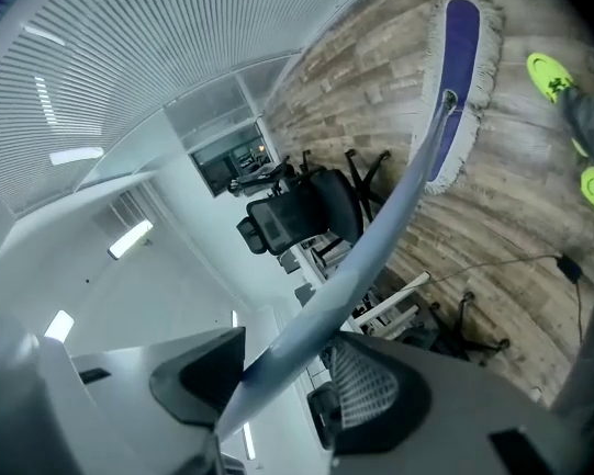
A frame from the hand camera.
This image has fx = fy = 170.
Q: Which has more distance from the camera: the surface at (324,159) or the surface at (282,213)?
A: surface at (324,159)
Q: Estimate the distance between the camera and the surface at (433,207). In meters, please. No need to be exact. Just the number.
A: 1.0
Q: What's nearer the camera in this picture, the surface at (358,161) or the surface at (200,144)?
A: surface at (358,161)
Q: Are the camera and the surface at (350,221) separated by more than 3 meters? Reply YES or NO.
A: NO
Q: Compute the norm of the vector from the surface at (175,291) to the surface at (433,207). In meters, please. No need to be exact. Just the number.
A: 4.7
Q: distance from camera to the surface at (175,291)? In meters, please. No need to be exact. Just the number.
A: 3.2
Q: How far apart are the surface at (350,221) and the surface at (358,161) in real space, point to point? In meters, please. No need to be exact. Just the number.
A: 0.7
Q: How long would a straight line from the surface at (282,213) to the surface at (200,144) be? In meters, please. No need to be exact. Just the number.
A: 3.3
